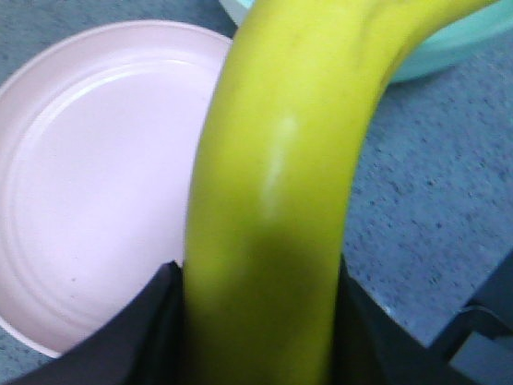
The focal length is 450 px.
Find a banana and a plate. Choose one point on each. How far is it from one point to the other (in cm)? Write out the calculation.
Banana: pixel (311, 65), depth ≈ 9.6 cm
Plate: pixel (81, 148), depth ≈ 27.7 cm
Difference in the image plane ≈ 12.1 cm
Depth difference = 27.7 − 9.6 = 18.1 cm
Straight-line distance = √(difference in the image plane² + depth difference²) = √(12.1² + 18.1²) = 21.8 cm
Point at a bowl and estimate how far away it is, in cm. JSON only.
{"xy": [471, 34], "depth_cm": 18.7}
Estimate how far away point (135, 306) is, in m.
0.094
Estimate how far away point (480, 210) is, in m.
0.263
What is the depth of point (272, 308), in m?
0.096
